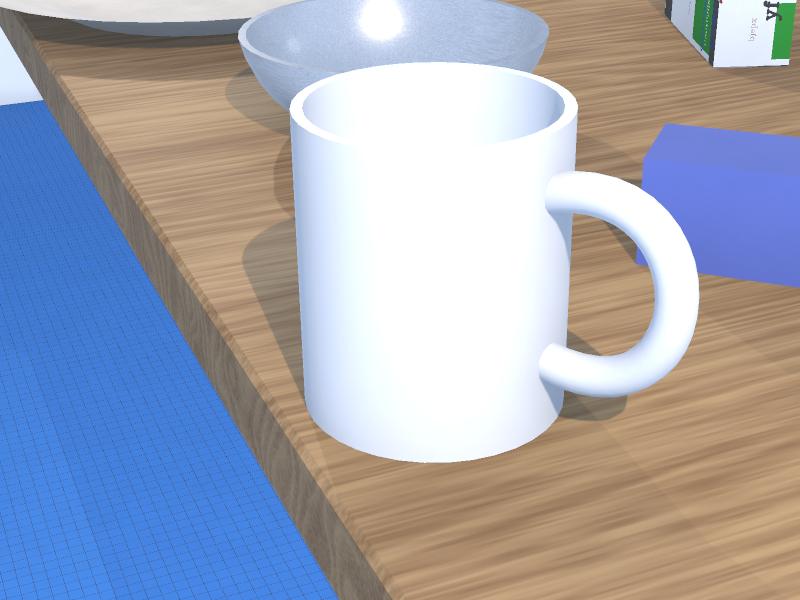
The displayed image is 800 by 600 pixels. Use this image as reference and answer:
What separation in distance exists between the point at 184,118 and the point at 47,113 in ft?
9.967

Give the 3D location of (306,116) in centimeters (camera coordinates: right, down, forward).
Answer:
(-2.3, -4.5, 32.4)

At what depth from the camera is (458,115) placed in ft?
1.150

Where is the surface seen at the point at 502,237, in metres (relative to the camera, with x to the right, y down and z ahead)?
(0.023, -0.014, 0.299)

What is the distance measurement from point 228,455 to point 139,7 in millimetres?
1348

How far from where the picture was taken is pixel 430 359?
1.016ft

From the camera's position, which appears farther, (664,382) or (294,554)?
(294,554)

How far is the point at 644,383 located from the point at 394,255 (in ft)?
0.215

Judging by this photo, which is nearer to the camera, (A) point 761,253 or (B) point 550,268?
(B) point 550,268

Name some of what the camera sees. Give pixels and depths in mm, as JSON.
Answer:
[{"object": "mug", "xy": [458, 260], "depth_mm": 298}]

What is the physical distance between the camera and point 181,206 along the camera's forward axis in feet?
1.543

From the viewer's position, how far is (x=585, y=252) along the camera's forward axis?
0.431 m

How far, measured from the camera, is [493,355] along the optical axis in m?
0.312

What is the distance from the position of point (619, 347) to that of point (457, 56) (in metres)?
0.236

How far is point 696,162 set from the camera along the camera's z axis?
0.402m

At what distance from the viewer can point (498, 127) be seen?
34.7cm

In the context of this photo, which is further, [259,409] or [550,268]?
[259,409]

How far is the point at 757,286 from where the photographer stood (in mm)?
407
